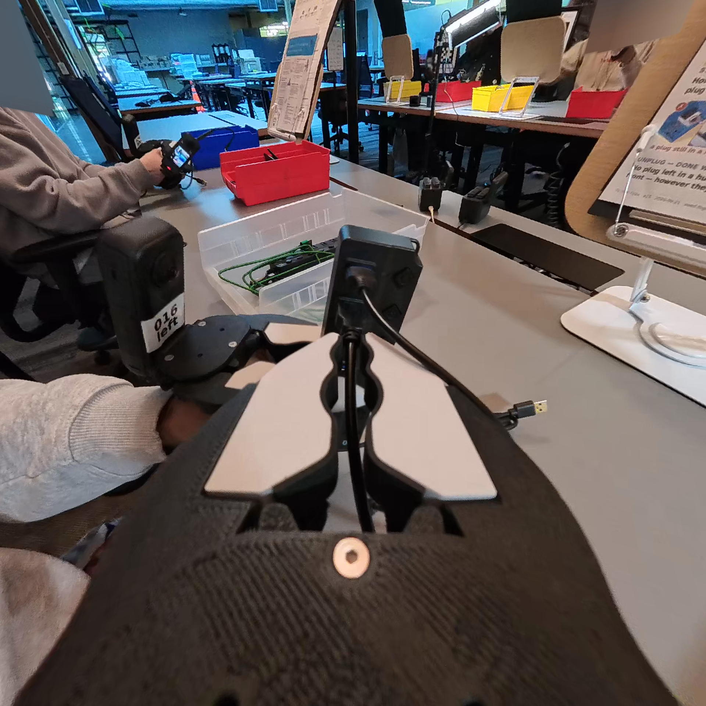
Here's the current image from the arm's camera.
**Less than 400 millimeters from the camera: is that where the hub at column 385, row 267 is? Answer yes or no.**
Yes

**What's nearer the camera in this picture, the spot at pixel column 261, row 445 or the loose USB plug at column 531, row 409?**
The spot at pixel column 261, row 445

**I need to know if the spot at pixel column 275, row 466 is closer than 38 millimeters to the camera. Answer yes or no.**
No

**What's the distance to the red bin at column 278, row 175 from the camera position?**
Roughly 831 millimeters

**Not the pixel distance, the real one: how far is the red bin at column 278, row 175 from the hub at column 385, row 267?**
Roughly 847 millimeters

